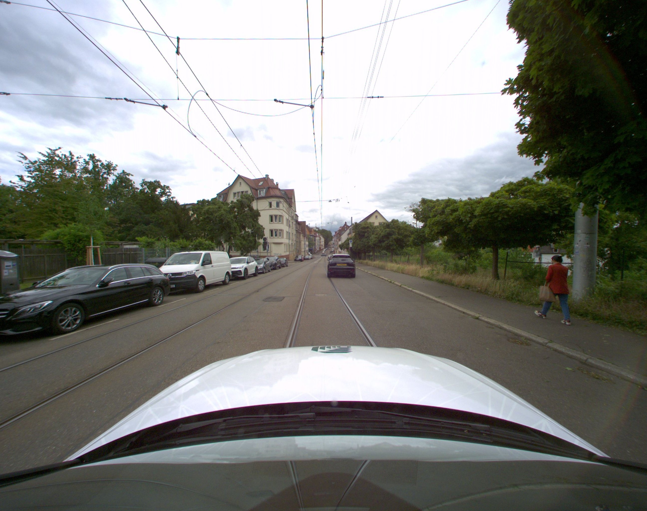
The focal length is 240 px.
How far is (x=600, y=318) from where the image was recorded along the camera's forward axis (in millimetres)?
5522

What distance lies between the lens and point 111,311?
6.42 metres

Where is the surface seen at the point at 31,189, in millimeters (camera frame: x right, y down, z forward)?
(-26544, -5726, 21640)

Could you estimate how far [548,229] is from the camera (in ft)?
25.1

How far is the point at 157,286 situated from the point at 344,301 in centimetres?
649

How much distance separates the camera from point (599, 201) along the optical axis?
3995 mm

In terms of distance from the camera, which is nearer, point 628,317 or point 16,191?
point 628,317

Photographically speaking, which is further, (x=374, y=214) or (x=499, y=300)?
(x=374, y=214)

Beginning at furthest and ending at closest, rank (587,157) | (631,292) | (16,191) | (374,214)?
(374,214) > (16,191) > (631,292) > (587,157)

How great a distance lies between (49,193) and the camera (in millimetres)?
23119

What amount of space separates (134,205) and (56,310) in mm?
46485

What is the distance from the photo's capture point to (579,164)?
13.7 feet

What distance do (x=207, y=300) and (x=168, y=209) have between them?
125ft

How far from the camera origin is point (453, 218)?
9.03m

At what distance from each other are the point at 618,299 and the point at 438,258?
396 inches

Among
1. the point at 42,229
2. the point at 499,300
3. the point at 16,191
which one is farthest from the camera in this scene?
the point at 42,229

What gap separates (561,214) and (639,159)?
4793 millimetres

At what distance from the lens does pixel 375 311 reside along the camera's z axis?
671 cm

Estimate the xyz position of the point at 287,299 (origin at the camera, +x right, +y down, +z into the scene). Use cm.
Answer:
(-146, 163, 882)

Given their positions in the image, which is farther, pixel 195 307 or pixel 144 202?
pixel 144 202

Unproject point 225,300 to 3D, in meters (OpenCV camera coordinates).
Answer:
(-3.58, 1.60, 8.46)

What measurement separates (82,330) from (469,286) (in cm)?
1286

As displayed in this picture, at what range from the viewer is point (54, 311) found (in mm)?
4997
